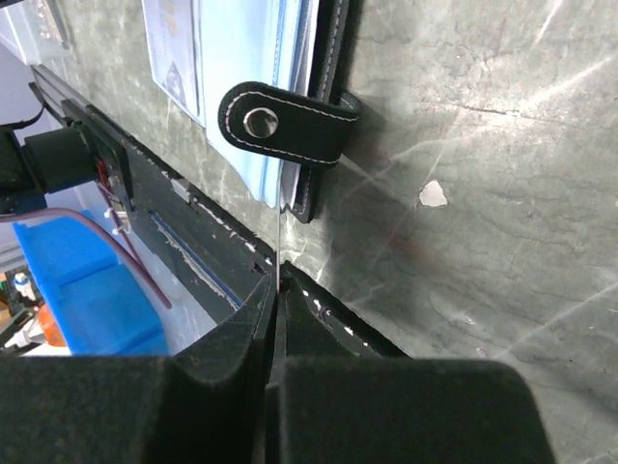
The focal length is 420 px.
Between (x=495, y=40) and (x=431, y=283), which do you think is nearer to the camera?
(x=495, y=40)

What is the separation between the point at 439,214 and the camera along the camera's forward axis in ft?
0.43

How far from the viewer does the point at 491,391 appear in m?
0.03

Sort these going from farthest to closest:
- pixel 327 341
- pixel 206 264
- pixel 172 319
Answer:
pixel 172 319, pixel 206 264, pixel 327 341

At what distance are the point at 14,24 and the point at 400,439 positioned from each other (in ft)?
1.57

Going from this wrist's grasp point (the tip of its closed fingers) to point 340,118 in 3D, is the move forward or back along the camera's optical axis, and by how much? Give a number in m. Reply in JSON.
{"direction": "back", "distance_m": 0.026}

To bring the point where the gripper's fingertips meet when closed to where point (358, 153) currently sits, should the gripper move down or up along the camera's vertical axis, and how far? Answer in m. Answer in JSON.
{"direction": "up", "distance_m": 0.046}

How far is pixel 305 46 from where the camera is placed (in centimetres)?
13.6

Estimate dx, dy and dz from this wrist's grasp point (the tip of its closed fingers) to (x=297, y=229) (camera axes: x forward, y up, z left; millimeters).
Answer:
(51, 19, -5)

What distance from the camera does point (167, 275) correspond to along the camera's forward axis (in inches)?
16.72

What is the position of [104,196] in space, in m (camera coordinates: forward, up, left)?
(0.526, 0.045, 0.262)

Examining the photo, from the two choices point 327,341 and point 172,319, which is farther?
point 172,319

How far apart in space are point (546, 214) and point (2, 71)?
76.1 cm

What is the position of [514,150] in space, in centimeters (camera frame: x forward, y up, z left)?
(10.5, 2.0, -5.1)

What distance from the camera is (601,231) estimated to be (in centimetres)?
9.6

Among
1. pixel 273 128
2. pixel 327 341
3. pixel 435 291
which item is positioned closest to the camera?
pixel 327 341

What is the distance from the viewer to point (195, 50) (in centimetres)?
19.2

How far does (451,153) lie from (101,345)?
20.97 inches

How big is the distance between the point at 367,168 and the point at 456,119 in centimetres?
3.9

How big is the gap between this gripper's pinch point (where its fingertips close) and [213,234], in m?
0.15

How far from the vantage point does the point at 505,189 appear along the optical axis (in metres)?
0.11

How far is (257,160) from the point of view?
17.3 cm

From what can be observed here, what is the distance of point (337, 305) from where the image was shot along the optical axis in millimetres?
201

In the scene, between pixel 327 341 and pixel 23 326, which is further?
pixel 23 326

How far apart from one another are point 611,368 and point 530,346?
0.066 ft

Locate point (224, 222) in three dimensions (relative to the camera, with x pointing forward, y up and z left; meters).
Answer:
(0.266, 0.006, 0.054)

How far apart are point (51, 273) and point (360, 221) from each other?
58.0 cm
